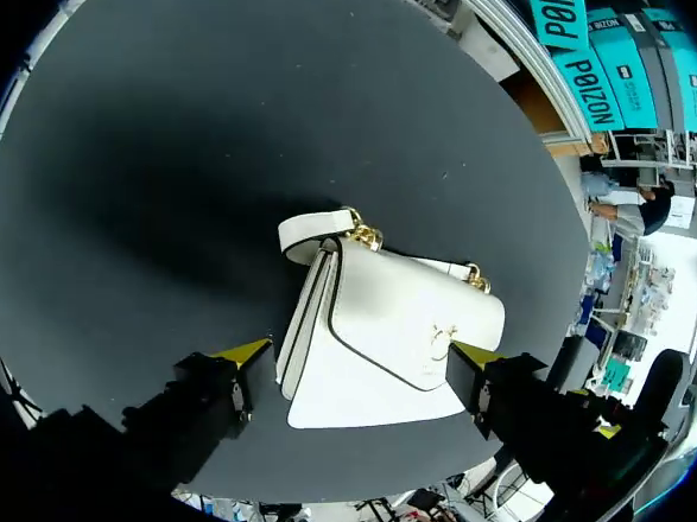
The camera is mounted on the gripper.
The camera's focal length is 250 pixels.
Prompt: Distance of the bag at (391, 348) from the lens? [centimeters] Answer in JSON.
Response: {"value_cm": 16.1}

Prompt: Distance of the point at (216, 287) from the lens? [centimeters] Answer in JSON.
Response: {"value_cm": 17.1}

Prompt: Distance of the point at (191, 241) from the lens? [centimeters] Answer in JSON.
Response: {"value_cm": 15.9}

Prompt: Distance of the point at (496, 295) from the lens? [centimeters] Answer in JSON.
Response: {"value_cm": 28.7}

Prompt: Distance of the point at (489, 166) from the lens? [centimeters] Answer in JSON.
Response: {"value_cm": 25.3}

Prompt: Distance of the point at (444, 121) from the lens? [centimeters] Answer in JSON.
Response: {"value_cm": 22.2}

